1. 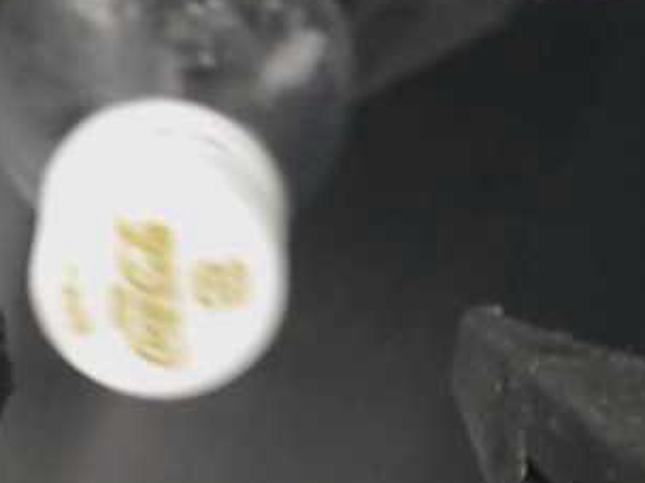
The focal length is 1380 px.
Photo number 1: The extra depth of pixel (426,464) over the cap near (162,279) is 0.240 metres.
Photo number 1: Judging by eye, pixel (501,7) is 0.267 metres from the camera.
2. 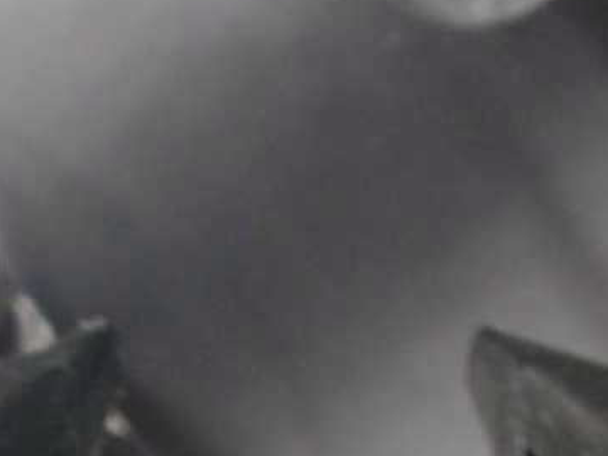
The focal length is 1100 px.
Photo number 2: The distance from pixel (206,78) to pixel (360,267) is 0.098 metres.
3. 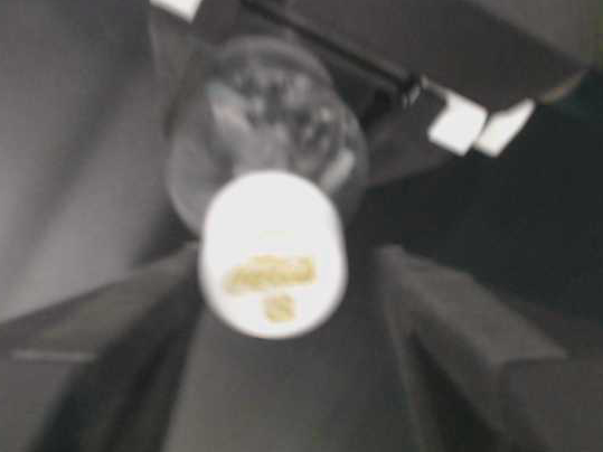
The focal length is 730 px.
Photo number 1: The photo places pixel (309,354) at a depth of 0.391 metres.
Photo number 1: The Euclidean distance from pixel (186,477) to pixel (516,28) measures 0.158 metres.
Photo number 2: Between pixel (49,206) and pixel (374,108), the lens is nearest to pixel (374,108).
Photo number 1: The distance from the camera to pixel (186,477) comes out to 0.402 metres.
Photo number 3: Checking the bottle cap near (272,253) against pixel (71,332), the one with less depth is pixel (71,332).
